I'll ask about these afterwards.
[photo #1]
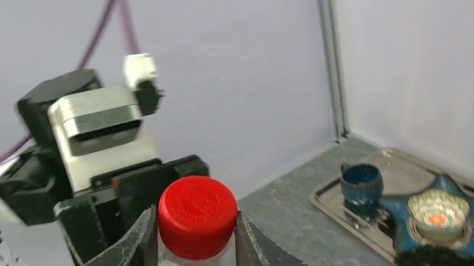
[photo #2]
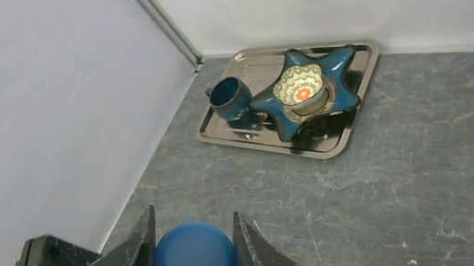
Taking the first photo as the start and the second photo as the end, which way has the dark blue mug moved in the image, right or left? Left.
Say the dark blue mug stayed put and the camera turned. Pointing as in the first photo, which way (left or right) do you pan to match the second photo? Right.
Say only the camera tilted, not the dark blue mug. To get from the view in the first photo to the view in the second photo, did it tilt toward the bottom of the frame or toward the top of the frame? Toward the bottom of the frame.
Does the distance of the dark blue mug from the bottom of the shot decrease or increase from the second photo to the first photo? Decrease.
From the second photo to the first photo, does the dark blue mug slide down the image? Yes.
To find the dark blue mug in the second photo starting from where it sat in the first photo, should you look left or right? Left.
